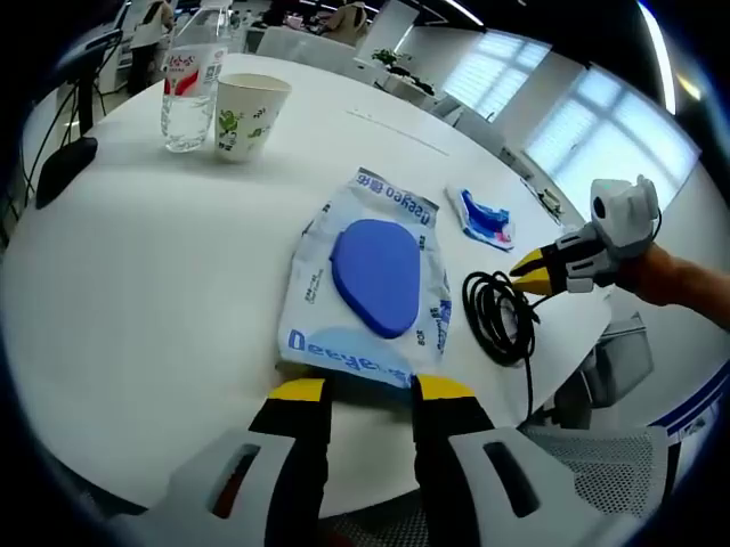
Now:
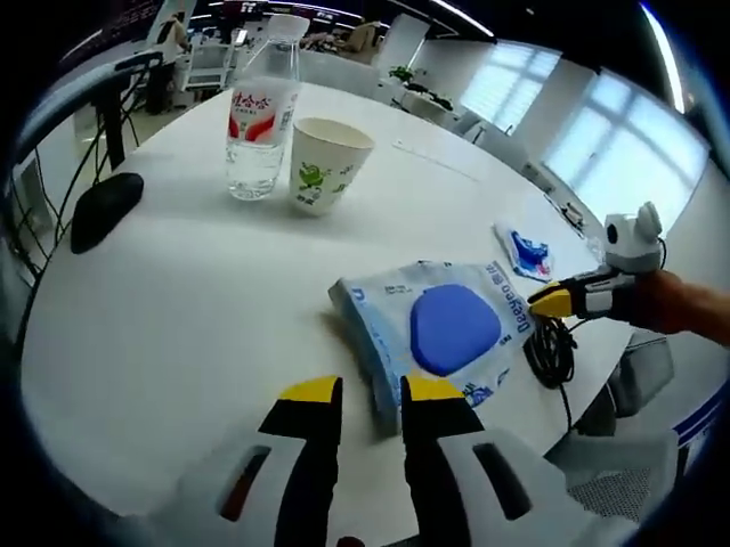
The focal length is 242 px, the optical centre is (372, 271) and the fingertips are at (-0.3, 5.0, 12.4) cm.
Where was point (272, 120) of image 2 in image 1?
[196, 74]
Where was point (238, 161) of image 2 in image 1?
[171, 115]
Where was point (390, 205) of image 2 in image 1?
[322, 157]
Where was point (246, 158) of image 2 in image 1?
[177, 112]
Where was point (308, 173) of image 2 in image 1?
[225, 119]
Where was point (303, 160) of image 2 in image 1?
[222, 107]
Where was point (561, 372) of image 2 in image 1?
[519, 347]
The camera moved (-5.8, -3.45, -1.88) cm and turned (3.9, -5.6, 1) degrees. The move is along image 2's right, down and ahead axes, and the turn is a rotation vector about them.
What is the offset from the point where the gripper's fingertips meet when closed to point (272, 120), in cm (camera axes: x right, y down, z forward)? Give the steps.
In image 1: (196, 74)
Lens distortion: too large to triangulate
Depth: about 15.0 cm
Right of the camera: about -7.8 cm
Down from the camera: about -11.9 cm
From the fingertips = (right, down, depth) - fingertips = (-7.8, -11.9, 15.0) - (-0.3, 5.0, 12.4) = (-7.5, -16.9, 2.6) cm
If I closed now, would that point be between the fingertips? no
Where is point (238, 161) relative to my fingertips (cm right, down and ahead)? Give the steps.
In image 1: (171, 115)
Lens distortion: too large to triangulate
Depth: about 17.1 cm
Right of the camera: about -11.6 cm
Down from the camera: about -9.6 cm
From the fingertips = (right, down, depth) - fingertips = (-11.6, -9.6, 17.1) - (-0.3, 5.0, 12.4) = (-11.3, -14.6, 4.7) cm
If I closed now, would that point be between the fingertips? no
